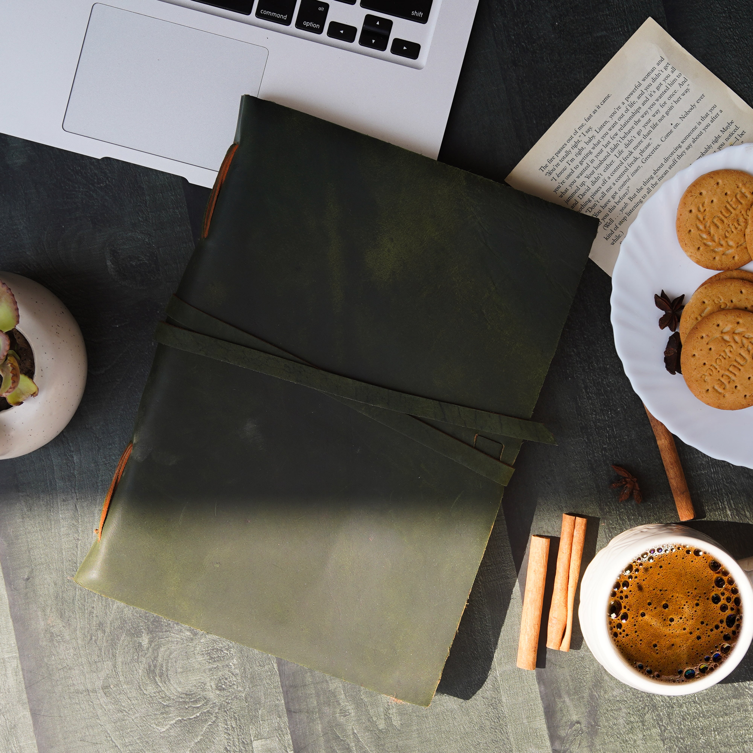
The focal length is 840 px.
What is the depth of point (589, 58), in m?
0.489
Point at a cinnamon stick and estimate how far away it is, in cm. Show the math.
Pixel: (532, 602)
Opposite edges: (525, 669), (540, 536)
Apparent size = √((540 - 525)² + (669 - 536)²) = 134 px
Physical size ≈ 7.8 cm
Distance from the camera = focal length × physical size / apparent size = 840 × 7.8 / 134 = 48.9 cm
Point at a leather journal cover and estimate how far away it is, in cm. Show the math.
Pixel: (337, 404)
Opposite edges: (256, 648), (419, 155)
Apparent size = √((419 - 256)² + (648 - 155)²) = 519 px
Physical size ≈ 28.8 cm
Distance from the camera = focal length × physical size / apparent size = 840 × 28.8 / 519 = 46.6 cm
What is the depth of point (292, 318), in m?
0.465
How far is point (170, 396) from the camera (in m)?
0.464
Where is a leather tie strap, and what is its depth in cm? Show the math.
Pixel: (348, 389)
Opposite edges: (161, 323), (553, 440)
Apparent size = √((553 - 161)² + (440 - 323)²) = 409 px
Physical size ≈ 22.5 cm
Distance from the camera = focal length × physical size / apparent size = 840 × 22.5 / 409 = 46.2 cm
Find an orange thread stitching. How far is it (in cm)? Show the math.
Pixel: (113, 487)
Opposite edges: (96, 539), (130, 442)
Apparent size = √((130 - 96)² + (539 - 442)²) = 103 px
Physical size ≈ 5.7 cm
Distance from the camera = focal length × physical size / apparent size = 840 × 5.7 / 103 = 46.5 cm
